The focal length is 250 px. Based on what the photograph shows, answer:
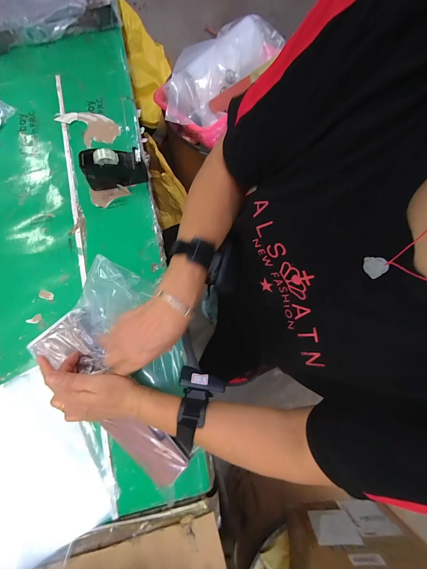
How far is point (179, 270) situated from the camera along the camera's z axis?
1.086ft

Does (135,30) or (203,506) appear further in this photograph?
(135,30)

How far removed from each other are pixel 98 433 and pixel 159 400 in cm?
16.7

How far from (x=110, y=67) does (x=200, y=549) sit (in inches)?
37.16

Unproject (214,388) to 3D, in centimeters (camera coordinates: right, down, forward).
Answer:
(0.1, 15.4, 37.8)

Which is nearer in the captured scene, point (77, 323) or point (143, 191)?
point (77, 323)

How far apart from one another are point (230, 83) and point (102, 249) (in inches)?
22.99

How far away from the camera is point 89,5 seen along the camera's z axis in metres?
0.542

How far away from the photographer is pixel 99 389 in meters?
0.334

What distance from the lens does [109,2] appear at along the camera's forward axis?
1.774 feet

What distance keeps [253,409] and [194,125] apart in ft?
2.173

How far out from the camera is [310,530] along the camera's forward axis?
18.50 inches

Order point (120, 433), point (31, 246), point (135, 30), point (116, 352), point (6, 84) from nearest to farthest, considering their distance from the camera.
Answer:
1. point (116, 352)
2. point (120, 433)
3. point (31, 246)
4. point (6, 84)
5. point (135, 30)

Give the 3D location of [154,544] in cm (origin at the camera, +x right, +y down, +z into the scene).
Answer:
(-9.0, 39.7, 38.9)

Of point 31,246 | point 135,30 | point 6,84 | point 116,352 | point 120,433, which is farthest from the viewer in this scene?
point 135,30

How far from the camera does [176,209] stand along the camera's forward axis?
2.794 feet

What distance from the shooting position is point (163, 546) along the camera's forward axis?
38.9 centimetres

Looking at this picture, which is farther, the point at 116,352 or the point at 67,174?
the point at 67,174

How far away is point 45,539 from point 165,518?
181mm

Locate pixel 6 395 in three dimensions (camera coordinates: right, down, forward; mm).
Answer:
(-351, 187, 426)

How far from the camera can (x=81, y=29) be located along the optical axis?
1.814 feet

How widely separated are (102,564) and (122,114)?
0.799 m

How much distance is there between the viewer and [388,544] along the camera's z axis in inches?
16.57
